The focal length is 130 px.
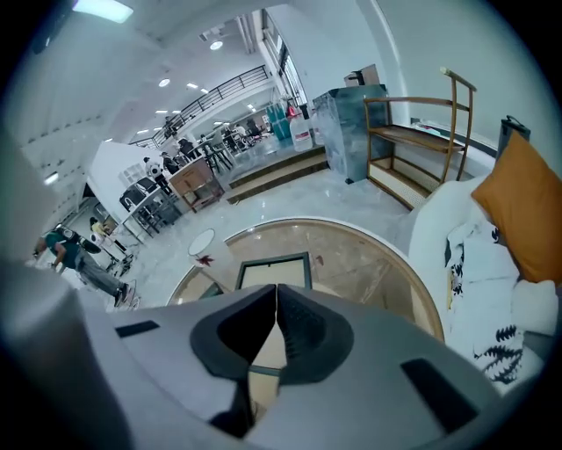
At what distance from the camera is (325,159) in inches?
60.71

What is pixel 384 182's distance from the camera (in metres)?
0.85

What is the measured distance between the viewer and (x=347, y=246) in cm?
26.9

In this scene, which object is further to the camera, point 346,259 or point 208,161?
point 208,161

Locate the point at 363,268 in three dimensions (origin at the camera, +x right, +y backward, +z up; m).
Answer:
(0.173, -0.239, -0.097)

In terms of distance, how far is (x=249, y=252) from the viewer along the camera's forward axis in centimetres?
37.4

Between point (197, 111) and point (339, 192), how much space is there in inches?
296.96

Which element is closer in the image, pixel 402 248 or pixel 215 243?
pixel 215 243

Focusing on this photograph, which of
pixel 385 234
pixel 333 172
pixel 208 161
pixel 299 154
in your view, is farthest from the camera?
pixel 208 161

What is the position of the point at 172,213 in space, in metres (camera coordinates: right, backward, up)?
(-2.376, -2.455, 0.182)

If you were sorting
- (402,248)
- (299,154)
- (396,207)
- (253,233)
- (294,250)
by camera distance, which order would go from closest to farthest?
(294,250)
(253,233)
(402,248)
(396,207)
(299,154)

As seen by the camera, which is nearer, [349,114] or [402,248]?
[402,248]

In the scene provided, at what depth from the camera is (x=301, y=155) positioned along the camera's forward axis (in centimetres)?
174.6

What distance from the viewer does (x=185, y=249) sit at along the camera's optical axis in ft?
4.61

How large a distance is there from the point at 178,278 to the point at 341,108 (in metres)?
2.02

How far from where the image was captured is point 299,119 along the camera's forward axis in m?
1.55

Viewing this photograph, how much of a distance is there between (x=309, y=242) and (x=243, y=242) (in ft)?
0.65

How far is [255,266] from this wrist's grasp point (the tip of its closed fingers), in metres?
0.18

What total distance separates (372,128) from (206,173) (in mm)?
2245

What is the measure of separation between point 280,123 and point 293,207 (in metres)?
2.75

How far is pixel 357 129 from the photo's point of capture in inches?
32.94

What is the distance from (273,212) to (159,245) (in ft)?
7.42

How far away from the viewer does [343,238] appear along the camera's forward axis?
276mm

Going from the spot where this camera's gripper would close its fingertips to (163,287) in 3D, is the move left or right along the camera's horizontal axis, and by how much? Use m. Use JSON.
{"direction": "left", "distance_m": 1.193}

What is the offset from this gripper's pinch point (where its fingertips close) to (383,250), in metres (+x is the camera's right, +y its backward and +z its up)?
(0.200, -0.102, -0.002)

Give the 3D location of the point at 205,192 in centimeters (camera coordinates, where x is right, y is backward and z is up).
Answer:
(-138.0, -225.0, 52.9)

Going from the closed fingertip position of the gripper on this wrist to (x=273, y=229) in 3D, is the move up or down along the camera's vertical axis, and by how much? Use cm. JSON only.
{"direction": "up", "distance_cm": 2.9}
